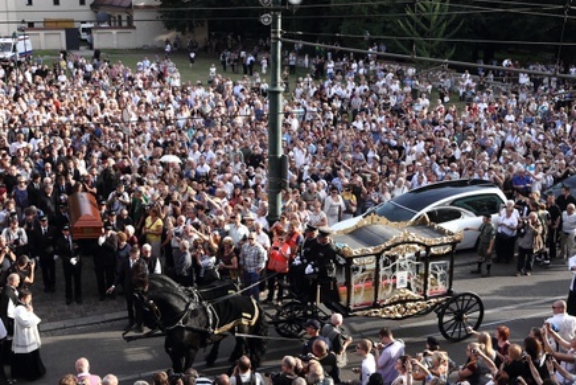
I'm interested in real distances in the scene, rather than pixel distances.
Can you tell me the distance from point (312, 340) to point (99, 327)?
517cm

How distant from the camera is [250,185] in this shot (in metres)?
20.5

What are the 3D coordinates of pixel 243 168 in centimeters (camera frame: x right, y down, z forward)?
(-111, -59, 2158)

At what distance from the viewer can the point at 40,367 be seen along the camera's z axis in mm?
12624

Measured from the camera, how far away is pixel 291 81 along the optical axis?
149 feet

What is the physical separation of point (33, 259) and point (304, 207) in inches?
211

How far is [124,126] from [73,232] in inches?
399

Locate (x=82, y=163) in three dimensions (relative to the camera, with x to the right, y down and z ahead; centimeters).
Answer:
(-504, -71, 2107)

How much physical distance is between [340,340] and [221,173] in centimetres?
1024

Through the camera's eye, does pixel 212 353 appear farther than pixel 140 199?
No

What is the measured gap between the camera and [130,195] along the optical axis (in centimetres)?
1823

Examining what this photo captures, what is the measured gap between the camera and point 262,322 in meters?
12.6

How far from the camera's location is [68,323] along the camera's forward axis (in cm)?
1482

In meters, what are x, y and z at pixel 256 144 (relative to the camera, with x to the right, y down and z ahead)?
(-0.86, -1.31, 23.84)

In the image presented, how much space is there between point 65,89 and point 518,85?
62.9ft

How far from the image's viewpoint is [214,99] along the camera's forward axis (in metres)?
30.7

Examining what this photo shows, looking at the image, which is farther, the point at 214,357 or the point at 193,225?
the point at 193,225

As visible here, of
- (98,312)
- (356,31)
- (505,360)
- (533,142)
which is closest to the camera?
(505,360)

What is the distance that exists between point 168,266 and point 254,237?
2185 millimetres

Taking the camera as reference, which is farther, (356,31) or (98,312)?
(356,31)

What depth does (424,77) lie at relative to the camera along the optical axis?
39681 millimetres

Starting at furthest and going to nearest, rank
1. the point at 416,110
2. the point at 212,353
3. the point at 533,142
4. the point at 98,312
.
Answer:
1. the point at 416,110
2. the point at 533,142
3. the point at 98,312
4. the point at 212,353

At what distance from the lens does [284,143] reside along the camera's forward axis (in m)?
24.4
